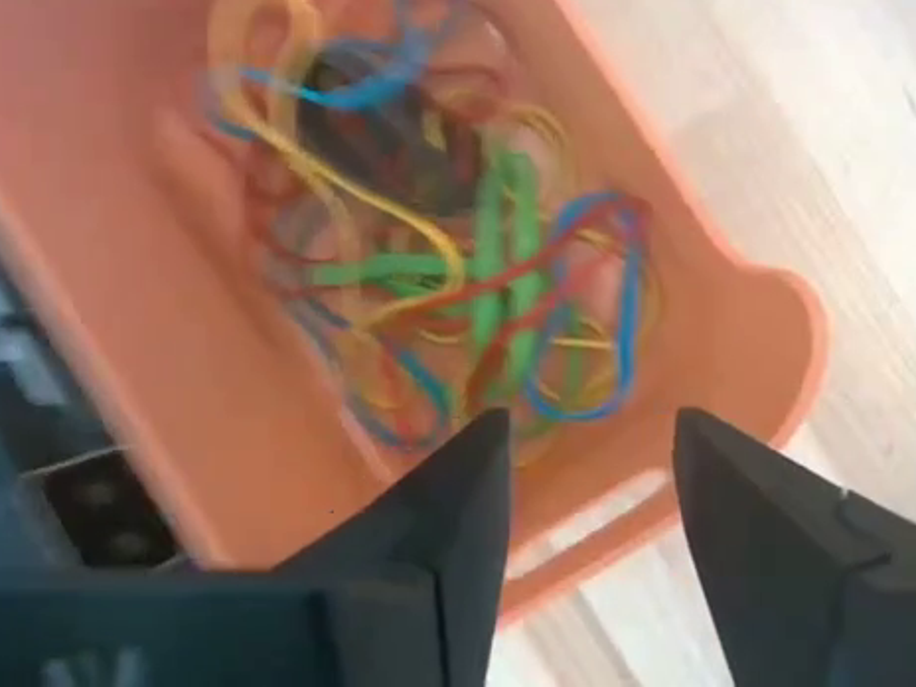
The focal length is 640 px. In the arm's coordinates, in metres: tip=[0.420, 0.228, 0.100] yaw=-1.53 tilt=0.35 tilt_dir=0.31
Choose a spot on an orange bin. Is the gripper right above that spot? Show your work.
Orange bin: at (56, 62)
Going straight down, the gripper lands at: (583, 382)
Error right in the image ≈ -0.137 m
Error up in the image ≈ 0.087 m
Image right, in the arm's axes = (cos(yaw), sin(yaw)) = (cos(-1.53), sin(-1.53)) = (0.041, -0.999)
Image up, in the arm's axes = (-sin(yaw), cos(yaw)) = (0.999, 0.041)
Move = error right * image right + error up * image up = -0.137 * (0.041, -0.999) + 0.087 * (0.999, 0.041) = (0.081, 0.140) m
Target = tip + move = (0.420, 0.228) + (0.081, 0.140) = (0.501, 0.368) m
Length of the move = sqrt(0.081^2 + 0.140^2) = 0.162 m
Lined up (within 0.02 m)? 0.162 >= 0.02, so no
